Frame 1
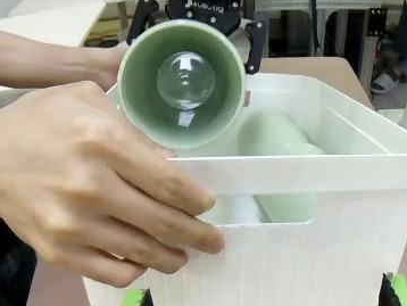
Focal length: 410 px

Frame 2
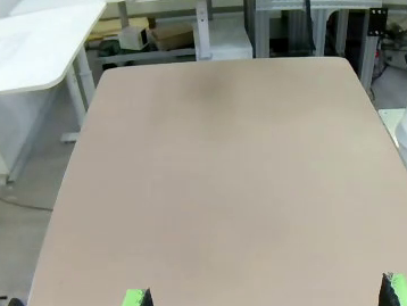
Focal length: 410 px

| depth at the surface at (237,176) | 67.6 centimeters |
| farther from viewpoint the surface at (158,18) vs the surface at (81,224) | The surface at (158,18) |
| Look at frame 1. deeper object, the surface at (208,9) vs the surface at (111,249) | The surface at (208,9) |
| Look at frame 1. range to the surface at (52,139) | 18.2 centimeters |
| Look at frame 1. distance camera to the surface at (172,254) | 20.5 centimeters |
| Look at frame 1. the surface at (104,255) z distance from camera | 19.5 centimeters |
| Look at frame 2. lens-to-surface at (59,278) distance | 55.0 centimeters |
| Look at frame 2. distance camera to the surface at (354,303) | 47.9 centimeters |
